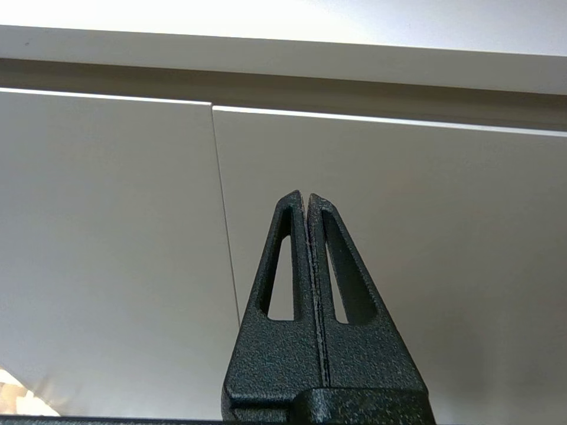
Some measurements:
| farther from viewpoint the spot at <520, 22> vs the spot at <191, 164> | The spot at <191, 164> |
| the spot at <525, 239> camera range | 32.8 cm |
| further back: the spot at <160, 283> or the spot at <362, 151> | The spot at <160, 283> |
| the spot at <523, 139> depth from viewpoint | 26.6 cm |
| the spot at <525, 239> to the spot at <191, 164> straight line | 28.9 cm |
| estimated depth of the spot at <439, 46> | 23.6 cm |
